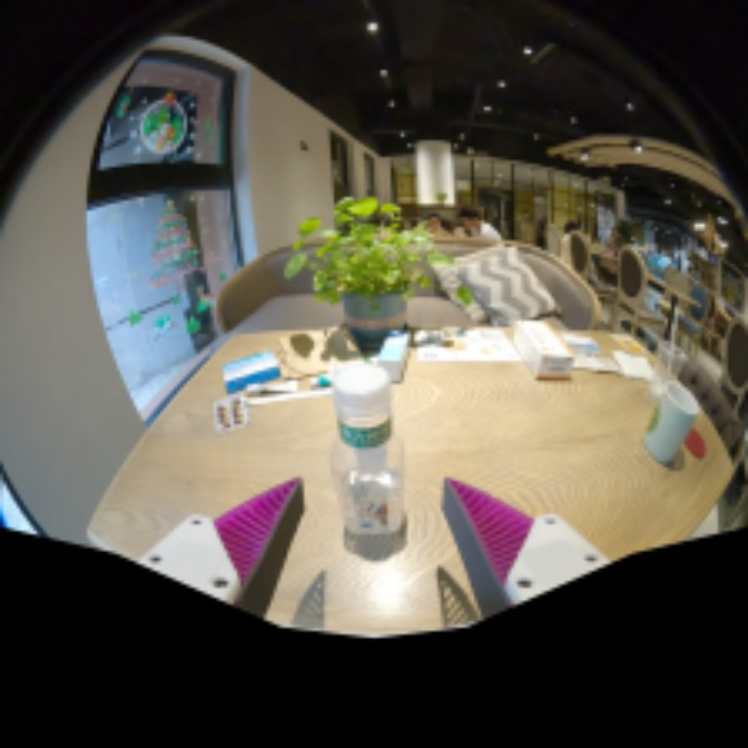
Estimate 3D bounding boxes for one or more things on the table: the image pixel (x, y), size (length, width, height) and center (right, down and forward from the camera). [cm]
- clear plastic bottle: [365, 455], [5.4, 4.1, 16.1], [-0.5, 7.8, 22.2] cm

